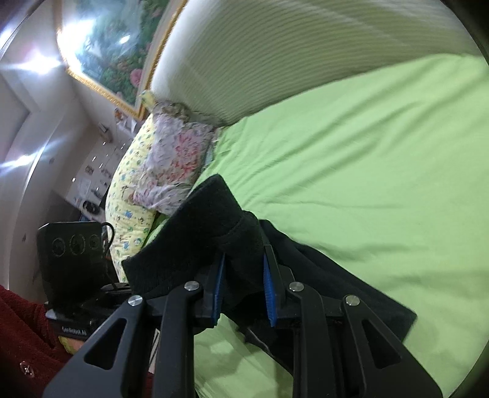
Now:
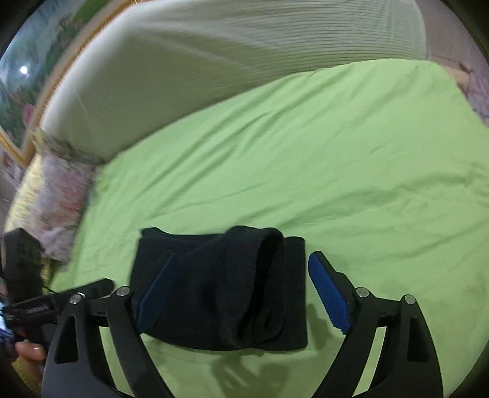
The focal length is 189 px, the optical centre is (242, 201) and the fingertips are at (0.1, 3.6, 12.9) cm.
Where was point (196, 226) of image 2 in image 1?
[315, 232]
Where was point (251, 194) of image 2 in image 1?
[388, 216]
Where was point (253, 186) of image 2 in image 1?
[393, 205]
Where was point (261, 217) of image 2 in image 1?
[390, 254]
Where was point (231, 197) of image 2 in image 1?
[364, 211]
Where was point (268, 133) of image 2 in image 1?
[419, 132]
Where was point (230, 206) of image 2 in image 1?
[361, 223]
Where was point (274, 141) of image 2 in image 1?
[426, 146]
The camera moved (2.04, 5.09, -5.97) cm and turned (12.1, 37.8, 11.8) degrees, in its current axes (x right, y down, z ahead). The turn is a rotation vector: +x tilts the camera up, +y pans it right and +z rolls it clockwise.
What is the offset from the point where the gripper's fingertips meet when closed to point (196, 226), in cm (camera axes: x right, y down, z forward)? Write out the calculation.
Match in image 1: (315, 232)
Lens distortion: small
With the camera's turn undone = (315, 232) rotated by (-12.1, -37.8, -11.8) degrees = (196, 271)
Parallax in y = 271 - 226 = 45 px
Pixels from centre = 271 - 201 = 70 px
Depth = (focal length · move down - pixels from centre · move ahead) / parallax = (189 · 5.09 - 70 · (-5.97)) / 45 = (962.01 - (-417.9)) / 45 = 1379.91 / 45 = 30.7 cm
Right of the camera ≈ -7.7 cm
Down from the camera ≈ 4.0 cm
From the fingertips = (right, down, depth) - fingertips = (-7.7, 4.0, 30.7) - (0.1, 3.6, 12.9) = (-7.8, 0.4, 17.8) cm
Between the fingers? no
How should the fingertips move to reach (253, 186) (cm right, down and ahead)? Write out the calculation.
Match in image 1: (393, 205)
Lens distortion: too large to triangulate
Depth by eye ≈ 29.6 cm
Right of the camera = (x - centre x) · depth / focal length = (253 - 242) · 29.6 / 189 = 1.7 cm
Down from the camera = (y - centre y) · depth / focal length = (186 - 201) · 29.6 / 189 = -2.3 cm
From the fingertips = (right, down, depth) - fingertips = (1.7, -2.3, 29.6) - (0.1, 3.6, 12.9) = (1.6, -5.9, 16.7) cm
Between the fingers? no
